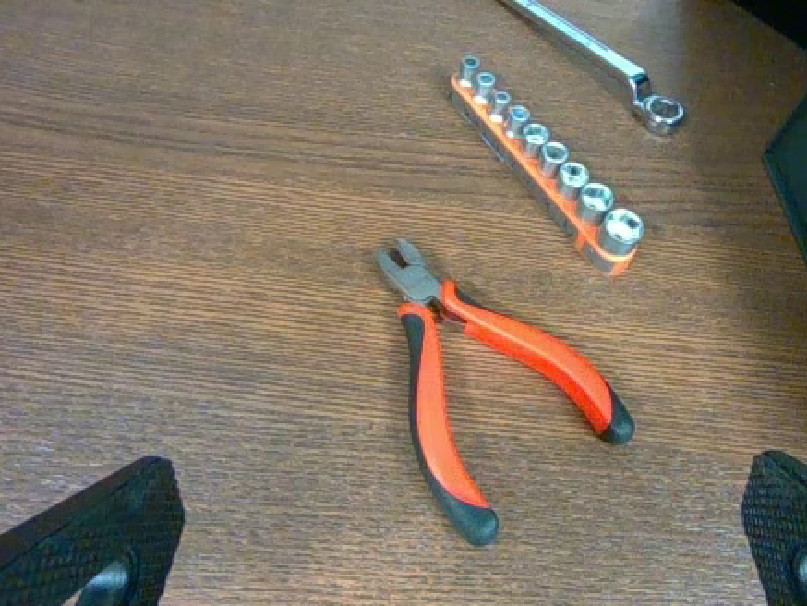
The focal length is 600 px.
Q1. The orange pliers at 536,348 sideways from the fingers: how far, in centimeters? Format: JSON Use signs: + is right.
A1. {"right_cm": 2.5}

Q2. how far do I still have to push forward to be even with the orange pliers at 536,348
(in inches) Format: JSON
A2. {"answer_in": 4.1}

